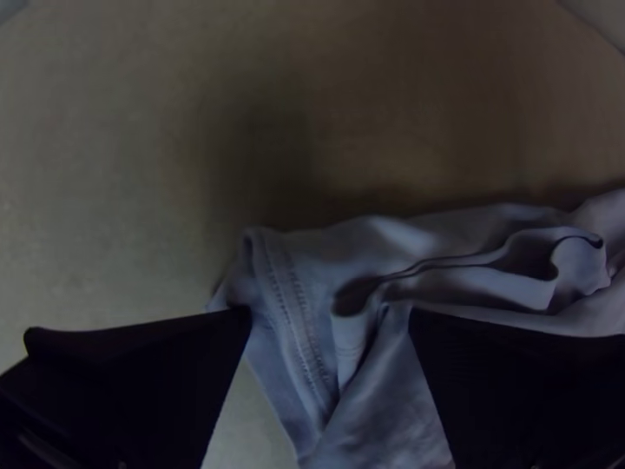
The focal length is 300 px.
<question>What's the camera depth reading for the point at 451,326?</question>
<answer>About 7.5 cm.</answer>
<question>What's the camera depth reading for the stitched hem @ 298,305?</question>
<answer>About 10.0 cm.</answer>
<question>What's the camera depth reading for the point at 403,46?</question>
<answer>About 12.2 cm.</answer>
